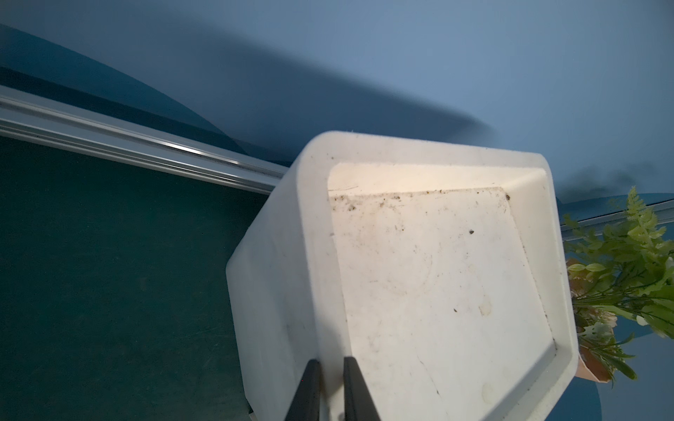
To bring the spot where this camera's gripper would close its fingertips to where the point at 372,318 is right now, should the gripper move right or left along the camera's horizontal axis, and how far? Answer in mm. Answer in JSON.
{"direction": "right", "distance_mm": 23}

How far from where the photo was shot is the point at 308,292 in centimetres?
9.3

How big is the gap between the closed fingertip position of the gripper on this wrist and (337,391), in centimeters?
1.1

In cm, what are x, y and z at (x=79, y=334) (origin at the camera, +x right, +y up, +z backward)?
(-26.5, -10.8, -24.4)

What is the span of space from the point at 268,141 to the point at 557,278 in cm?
34.4

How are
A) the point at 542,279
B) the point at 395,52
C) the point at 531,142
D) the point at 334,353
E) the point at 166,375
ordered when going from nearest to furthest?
the point at 334,353
the point at 395,52
the point at 542,279
the point at 166,375
the point at 531,142

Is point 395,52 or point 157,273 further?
point 157,273

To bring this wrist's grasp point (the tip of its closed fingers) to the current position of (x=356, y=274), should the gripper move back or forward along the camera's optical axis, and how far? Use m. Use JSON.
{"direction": "forward", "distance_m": 0.041}

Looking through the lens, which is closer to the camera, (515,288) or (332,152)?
(332,152)

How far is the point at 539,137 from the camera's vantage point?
1.017ft

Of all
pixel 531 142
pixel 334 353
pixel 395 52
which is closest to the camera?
pixel 334 353

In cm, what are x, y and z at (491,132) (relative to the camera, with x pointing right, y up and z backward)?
(20.4, 10.9, -30.2)

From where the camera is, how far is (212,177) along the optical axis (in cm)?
28.2

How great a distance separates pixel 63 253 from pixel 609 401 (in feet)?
3.34

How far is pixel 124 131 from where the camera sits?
236mm

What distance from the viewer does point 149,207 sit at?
11.68 inches

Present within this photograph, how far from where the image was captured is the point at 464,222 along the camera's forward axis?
195mm

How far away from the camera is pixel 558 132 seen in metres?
0.30

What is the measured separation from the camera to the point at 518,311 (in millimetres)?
207

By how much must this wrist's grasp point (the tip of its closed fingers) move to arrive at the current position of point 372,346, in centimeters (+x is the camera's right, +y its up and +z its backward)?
(2.2, -1.4, -3.7)

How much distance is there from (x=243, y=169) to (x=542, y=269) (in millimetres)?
333

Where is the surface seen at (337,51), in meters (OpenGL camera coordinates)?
(0.003, 0.139, -0.203)

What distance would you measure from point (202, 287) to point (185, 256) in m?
0.04

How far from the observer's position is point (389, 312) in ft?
0.47

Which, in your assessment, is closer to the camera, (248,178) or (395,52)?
(395,52)

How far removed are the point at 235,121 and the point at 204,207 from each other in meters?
0.12

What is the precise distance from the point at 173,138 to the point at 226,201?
0.10 meters
